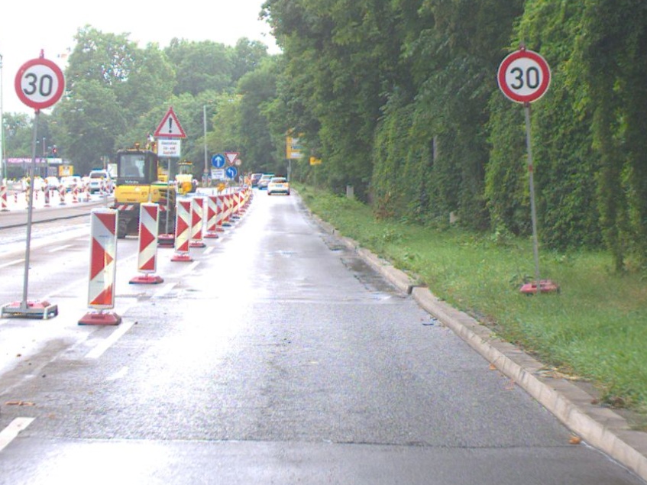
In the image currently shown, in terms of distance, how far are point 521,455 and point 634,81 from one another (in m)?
19.0

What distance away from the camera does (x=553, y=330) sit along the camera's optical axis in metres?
22.9

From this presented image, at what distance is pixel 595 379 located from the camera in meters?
19.2

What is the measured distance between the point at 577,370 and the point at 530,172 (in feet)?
106

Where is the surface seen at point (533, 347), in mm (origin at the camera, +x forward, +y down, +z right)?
(23532, 934, 1885)

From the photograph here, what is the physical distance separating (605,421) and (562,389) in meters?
2.61

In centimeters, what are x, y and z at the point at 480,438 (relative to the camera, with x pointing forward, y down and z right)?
(1626, 121, 98)

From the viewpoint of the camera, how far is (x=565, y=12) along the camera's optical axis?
45.4 meters

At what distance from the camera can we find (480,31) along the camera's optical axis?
171ft

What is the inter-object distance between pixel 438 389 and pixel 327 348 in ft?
15.3

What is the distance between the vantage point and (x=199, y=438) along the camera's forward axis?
1604 centimetres

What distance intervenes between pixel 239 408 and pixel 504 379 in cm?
354

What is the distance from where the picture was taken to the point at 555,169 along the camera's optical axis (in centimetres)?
4548

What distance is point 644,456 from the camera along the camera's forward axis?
14244 millimetres

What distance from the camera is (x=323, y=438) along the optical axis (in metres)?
15.9

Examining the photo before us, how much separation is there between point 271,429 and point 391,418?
4.39 ft

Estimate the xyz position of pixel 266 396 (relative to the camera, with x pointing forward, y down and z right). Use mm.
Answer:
(18981, 1104, -414)

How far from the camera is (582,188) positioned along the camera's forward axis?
45.2 metres

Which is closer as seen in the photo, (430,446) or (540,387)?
(430,446)
